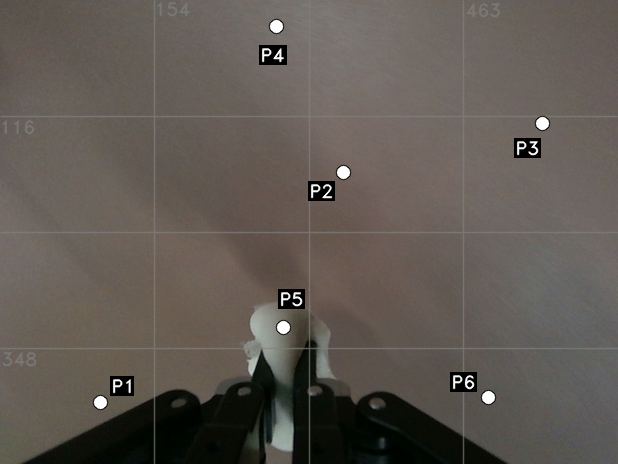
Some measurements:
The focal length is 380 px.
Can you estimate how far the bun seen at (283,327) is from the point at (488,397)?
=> 0.141 meters
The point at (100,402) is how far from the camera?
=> 0.281 meters
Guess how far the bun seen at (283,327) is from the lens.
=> 0.150 meters
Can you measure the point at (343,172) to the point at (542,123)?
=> 0.097 meters
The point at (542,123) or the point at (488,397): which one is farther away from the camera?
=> The point at (488,397)
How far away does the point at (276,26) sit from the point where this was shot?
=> 0.188 meters
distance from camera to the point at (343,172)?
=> 0.199 meters
